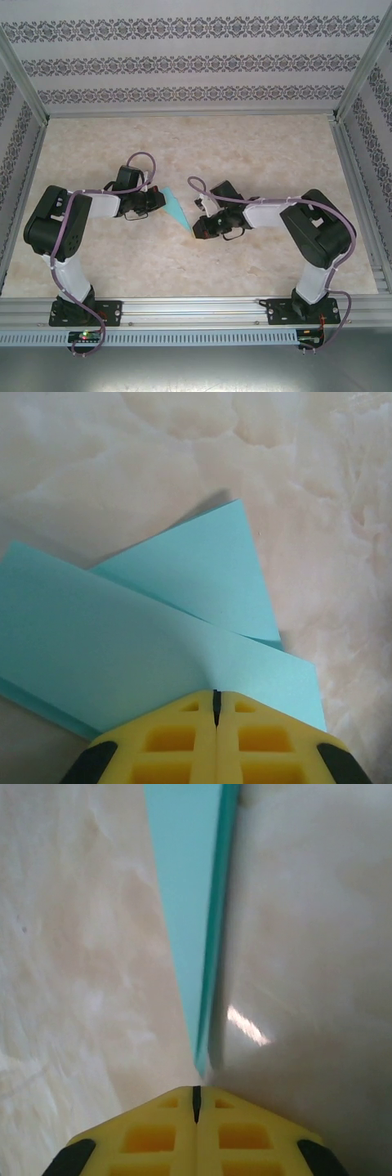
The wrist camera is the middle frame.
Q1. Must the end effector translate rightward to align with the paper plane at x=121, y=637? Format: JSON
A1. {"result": false}

